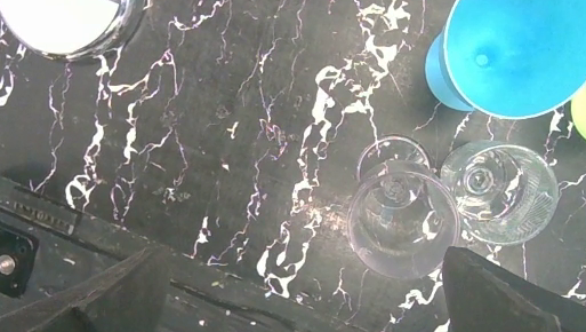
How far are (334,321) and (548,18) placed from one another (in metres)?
0.314

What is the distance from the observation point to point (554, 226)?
419 millimetres

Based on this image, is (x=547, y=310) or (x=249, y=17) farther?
(x=249, y=17)

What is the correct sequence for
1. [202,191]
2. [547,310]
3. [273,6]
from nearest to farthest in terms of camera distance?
[547,310], [273,6], [202,191]

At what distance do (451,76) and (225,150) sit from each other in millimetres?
251

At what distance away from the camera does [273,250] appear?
1.533 feet

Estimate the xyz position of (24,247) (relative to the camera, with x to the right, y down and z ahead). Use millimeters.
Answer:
(-275, 84, 511)

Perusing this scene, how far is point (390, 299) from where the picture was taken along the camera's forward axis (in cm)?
45.2

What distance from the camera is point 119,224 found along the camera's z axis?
1.620ft

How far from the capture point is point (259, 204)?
0.465 meters

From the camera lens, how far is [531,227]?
0.315 meters

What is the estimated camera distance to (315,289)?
0.464 meters

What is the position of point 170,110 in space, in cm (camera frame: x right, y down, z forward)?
(-11.4, -5.1, 47.2)

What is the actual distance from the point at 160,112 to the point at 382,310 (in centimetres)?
27.8

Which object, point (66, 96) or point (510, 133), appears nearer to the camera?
point (510, 133)

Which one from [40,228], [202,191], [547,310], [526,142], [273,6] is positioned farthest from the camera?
[40,228]

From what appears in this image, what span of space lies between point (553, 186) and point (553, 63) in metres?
0.078

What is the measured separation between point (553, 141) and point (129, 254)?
411 millimetres

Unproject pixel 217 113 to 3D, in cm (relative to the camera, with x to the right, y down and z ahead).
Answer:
(-6.9, -4.8, 46.4)

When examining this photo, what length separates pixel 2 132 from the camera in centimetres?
50.6

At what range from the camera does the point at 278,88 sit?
45.1 centimetres

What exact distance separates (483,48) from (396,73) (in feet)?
0.280

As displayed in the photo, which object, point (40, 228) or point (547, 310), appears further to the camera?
point (40, 228)
